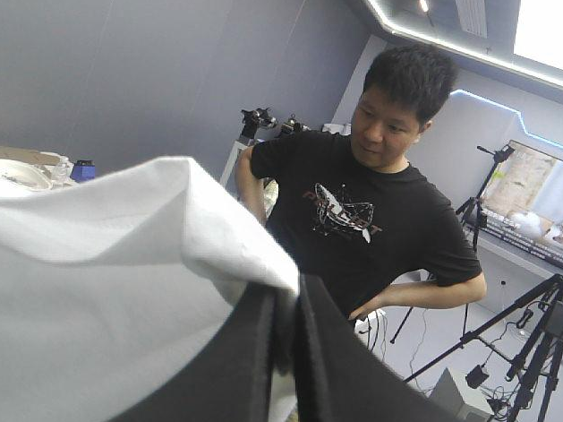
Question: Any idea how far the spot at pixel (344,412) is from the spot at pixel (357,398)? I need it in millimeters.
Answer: around 5 mm

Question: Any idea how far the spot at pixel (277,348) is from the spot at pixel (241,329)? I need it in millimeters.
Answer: around 19 mm

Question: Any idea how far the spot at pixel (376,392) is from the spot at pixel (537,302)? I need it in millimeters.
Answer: around 2023 mm

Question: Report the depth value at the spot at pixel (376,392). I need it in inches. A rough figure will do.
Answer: around 3 in

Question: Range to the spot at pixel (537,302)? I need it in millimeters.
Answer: around 1795 mm

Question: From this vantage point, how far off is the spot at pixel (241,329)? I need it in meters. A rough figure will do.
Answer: around 0.09 m

